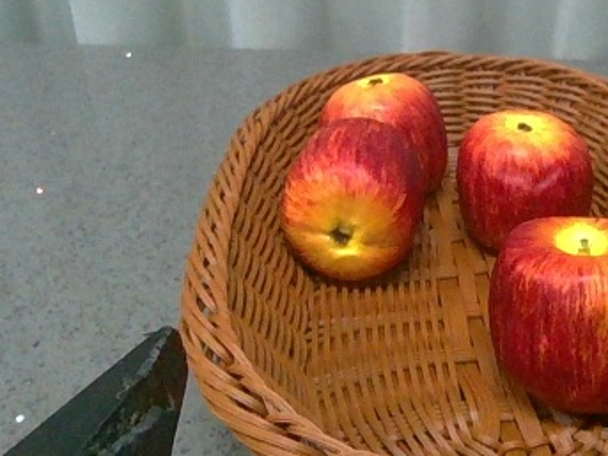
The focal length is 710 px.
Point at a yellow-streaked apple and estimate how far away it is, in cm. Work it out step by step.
Position in the image: (355, 196)
Edge pixels: (353, 117), (353, 279)
Span in pixels = 279 - 117 = 162 px
Real span ≈ 7.5 cm
Depth = focal length × real span / span in pixels = 710 × 7.5 / 162 = 32.9 cm
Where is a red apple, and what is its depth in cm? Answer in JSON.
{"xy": [582, 329], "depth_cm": 23.6}
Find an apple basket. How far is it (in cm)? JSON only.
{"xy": [366, 391], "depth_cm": 27.8}
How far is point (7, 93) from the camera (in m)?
0.571
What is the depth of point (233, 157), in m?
0.335
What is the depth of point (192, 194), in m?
0.433
